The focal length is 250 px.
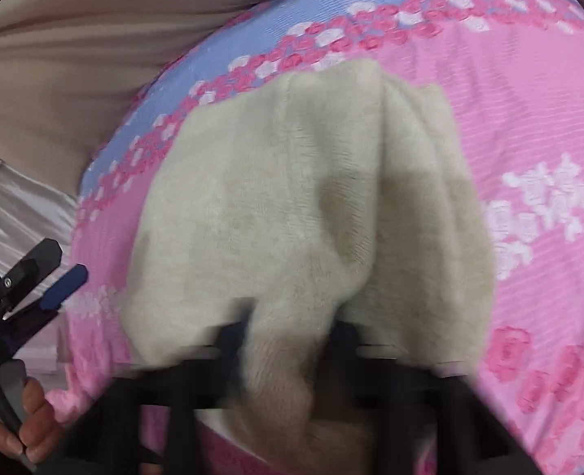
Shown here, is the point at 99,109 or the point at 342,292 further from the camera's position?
the point at 99,109

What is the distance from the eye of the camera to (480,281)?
8.8 centimetres

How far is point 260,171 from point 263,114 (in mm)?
52

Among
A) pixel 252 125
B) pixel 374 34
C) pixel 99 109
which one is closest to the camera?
pixel 252 125

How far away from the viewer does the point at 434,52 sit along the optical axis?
16.5 cm

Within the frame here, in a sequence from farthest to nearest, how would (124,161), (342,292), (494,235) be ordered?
(124,161) → (494,235) → (342,292)

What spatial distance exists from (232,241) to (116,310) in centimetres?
32.5

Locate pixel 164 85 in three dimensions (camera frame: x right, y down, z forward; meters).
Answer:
(-0.276, -0.334, 0.427)

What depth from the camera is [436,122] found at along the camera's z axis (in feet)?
0.401

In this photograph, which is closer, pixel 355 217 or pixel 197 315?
pixel 355 217

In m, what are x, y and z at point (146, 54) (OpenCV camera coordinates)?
(-0.345, -0.441, 0.409)

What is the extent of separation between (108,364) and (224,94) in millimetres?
479

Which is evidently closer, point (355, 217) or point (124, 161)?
point (355, 217)

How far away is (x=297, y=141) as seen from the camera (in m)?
0.138

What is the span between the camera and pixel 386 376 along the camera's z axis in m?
0.060

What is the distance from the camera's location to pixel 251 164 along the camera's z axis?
0.507 feet

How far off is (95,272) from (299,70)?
506 millimetres

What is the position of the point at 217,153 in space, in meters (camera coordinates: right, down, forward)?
(-0.056, -0.063, 0.178)

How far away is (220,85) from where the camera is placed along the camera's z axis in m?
0.308

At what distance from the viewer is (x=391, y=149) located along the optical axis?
116 millimetres

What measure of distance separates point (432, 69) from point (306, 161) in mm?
167

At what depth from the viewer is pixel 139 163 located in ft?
1.238

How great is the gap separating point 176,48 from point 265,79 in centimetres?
39.1
